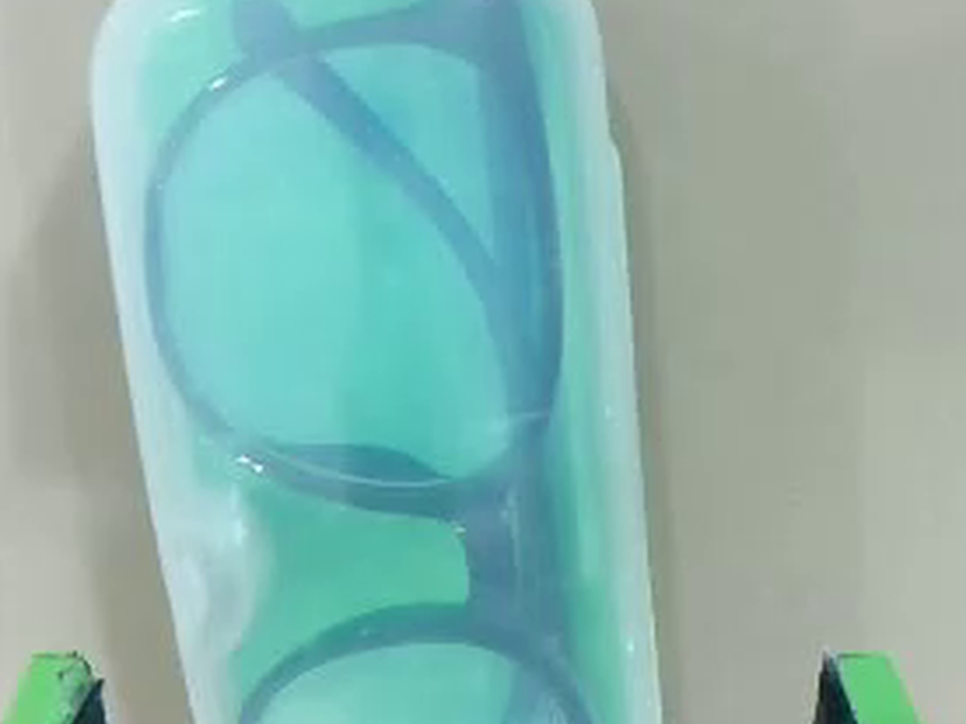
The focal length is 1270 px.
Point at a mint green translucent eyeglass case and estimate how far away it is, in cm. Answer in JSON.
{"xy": [362, 197], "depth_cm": 14.6}
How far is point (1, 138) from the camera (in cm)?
16.0
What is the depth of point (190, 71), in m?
0.14
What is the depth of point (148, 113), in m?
0.14
